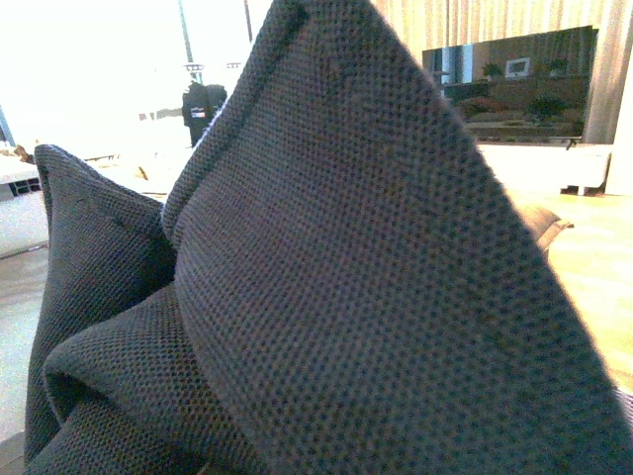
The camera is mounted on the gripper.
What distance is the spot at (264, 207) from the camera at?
0.063m.

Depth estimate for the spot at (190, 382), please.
0.063m.

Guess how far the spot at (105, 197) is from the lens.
0.082m.

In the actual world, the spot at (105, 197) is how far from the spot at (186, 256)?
0.030m.

